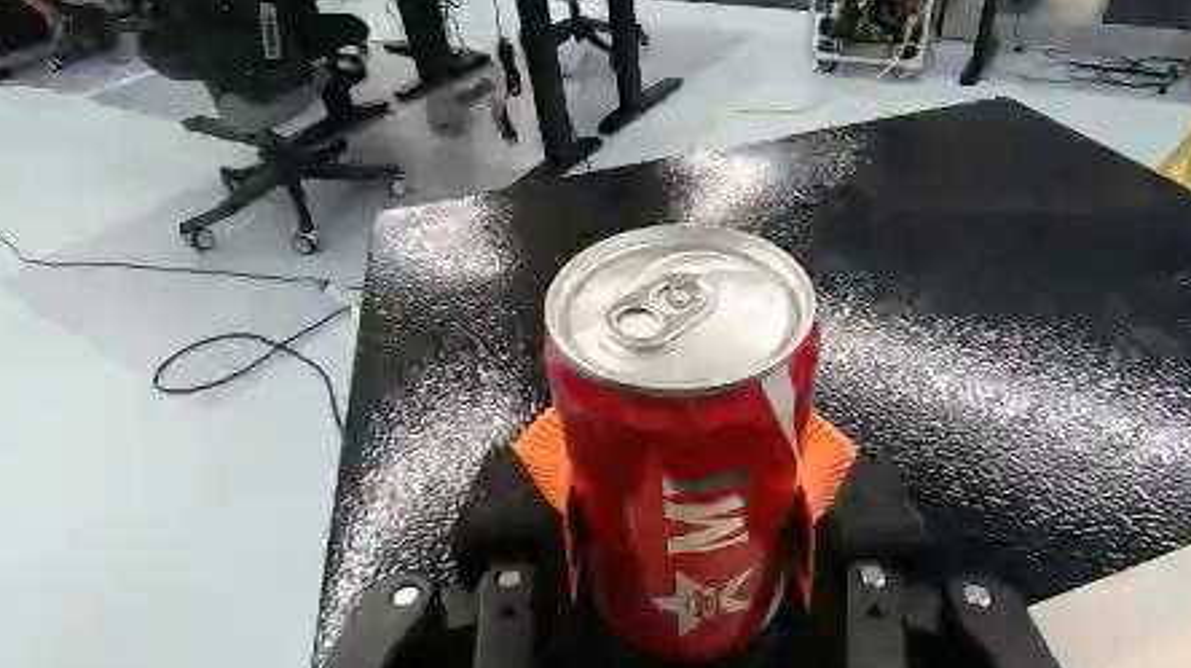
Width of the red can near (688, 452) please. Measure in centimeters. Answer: 4.7 cm
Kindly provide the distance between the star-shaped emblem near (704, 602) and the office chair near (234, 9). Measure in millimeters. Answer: 1899 mm
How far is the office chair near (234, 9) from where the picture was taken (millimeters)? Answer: 1502 mm
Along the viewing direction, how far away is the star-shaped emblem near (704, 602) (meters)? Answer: 0.154 m
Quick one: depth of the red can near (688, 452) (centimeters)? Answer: 12.1 cm
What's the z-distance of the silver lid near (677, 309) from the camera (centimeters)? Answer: 12.9 cm
